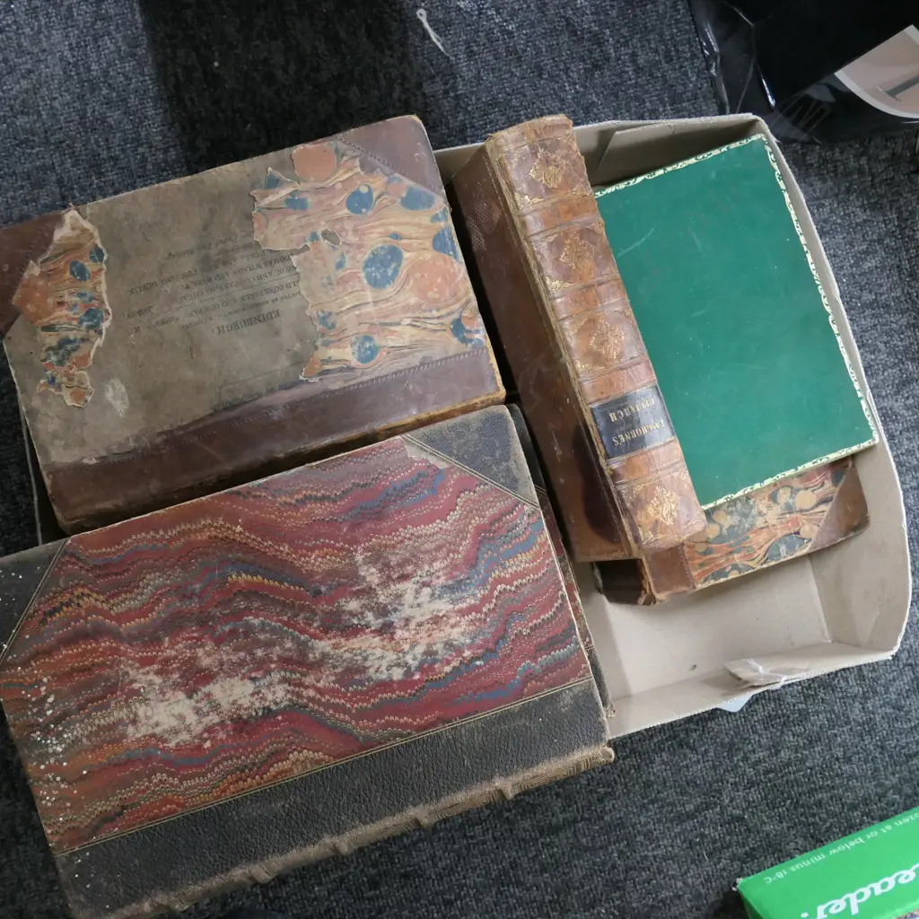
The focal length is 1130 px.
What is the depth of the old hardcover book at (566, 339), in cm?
60.7
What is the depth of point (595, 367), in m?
0.586
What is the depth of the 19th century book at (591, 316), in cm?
60.7
